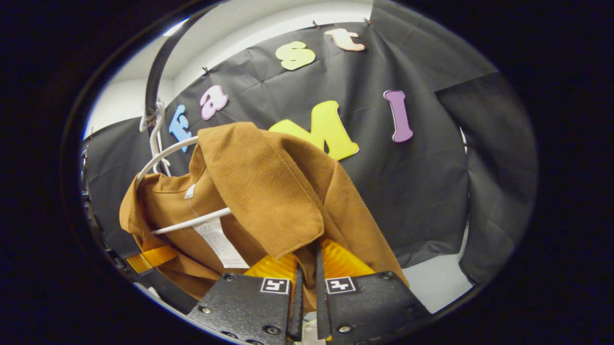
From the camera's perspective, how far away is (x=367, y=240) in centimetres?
14.3

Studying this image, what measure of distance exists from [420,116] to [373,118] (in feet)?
0.92

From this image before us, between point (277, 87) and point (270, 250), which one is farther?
point (277, 87)

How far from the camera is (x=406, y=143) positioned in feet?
2.05

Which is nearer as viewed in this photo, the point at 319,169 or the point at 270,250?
the point at 270,250

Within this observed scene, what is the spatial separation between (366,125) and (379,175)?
0.27m

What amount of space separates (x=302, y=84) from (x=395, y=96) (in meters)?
0.45

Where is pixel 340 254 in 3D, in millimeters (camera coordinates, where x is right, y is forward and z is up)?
(25, 102, -67)

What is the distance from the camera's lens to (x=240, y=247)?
0.424 feet

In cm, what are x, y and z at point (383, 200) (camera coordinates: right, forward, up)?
(38.1, 71.4, -13.8)

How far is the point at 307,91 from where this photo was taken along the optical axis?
0.61m

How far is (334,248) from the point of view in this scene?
11.0 cm

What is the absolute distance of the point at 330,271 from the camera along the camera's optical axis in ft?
0.27

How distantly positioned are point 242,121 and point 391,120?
71.8cm

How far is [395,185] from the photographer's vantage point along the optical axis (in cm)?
68.7

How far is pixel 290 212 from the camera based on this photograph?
10.5cm

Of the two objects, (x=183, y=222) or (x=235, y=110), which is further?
(x=235, y=110)
